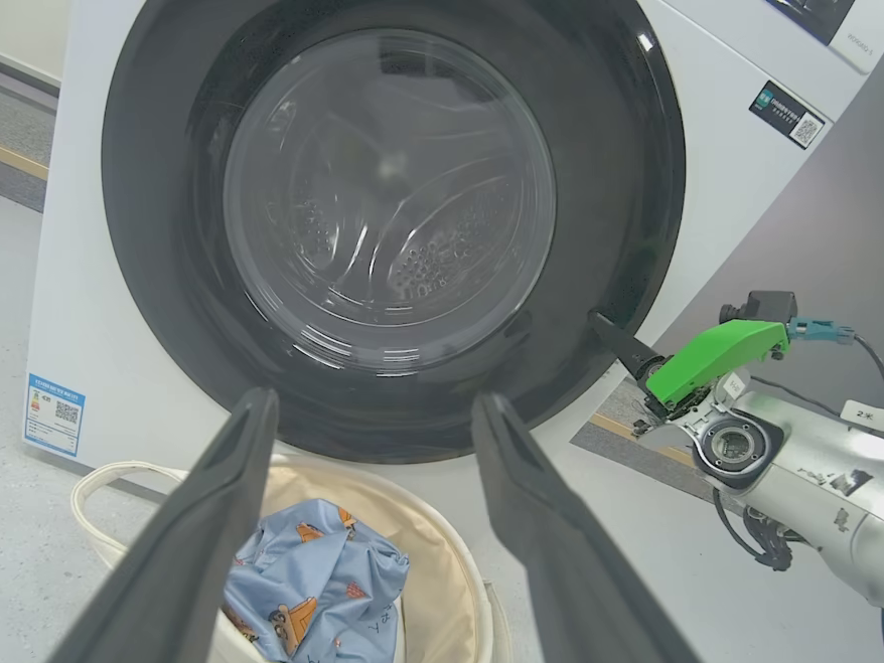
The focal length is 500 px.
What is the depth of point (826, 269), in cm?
124.2
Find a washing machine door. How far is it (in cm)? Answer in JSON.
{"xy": [162, 282], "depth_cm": 45.3}
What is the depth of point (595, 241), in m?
0.415
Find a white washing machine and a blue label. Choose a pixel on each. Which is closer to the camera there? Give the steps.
White washing machine: pixel (70, 302), depth ~ 50.8 cm
Blue label: pixel (53, 412), depth ~ 59.3 cm
Comparison: 50.8 < 59.3
Answer: white washing machine
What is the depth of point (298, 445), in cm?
54.0
